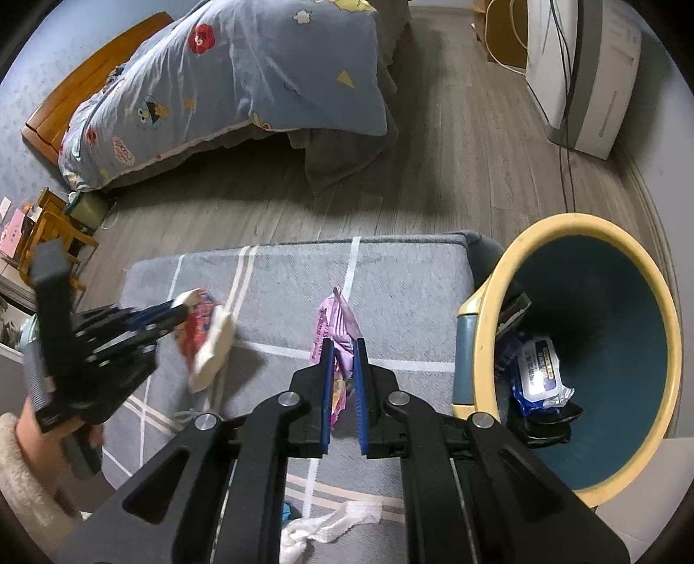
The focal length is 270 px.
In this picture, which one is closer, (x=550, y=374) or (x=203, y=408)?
(x=203, y=408)

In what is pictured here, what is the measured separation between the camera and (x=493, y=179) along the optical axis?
1.688ft

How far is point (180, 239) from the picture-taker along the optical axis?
28.28 inches

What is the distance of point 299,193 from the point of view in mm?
640

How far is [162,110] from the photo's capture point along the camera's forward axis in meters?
0.48

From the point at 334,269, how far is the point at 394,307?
0.07 m

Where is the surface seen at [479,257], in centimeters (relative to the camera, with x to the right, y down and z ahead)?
(14.4, -2.8, 25.7)

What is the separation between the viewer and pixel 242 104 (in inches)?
16.69

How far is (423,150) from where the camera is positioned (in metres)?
0.60

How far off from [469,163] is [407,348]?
54.9 cm

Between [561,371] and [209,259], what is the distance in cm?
52.8

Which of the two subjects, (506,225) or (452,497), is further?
(506,225)

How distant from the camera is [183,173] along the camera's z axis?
89.1cm

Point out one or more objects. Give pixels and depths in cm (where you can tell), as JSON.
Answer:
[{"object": "rug", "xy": [282, 277], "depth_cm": 26.7}, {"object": "crumpled white tissue", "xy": [329, 524]}, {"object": "pink wrapper", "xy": [336, 329], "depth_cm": 13.7}, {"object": "blue wipes packet", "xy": [538, 369], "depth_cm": 29.7}, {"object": "yellow-rimmed bin", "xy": [485, 313], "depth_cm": 16.8}, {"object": "bed", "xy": [260, 65], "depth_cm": 33.7}]

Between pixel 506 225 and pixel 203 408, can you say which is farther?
pixel 506 225

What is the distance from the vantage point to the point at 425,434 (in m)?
0.06

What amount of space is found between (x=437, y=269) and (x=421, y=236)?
3.8cm

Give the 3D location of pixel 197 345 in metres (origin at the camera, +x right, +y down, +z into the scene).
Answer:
(-0.137, 0.058, 0.219)
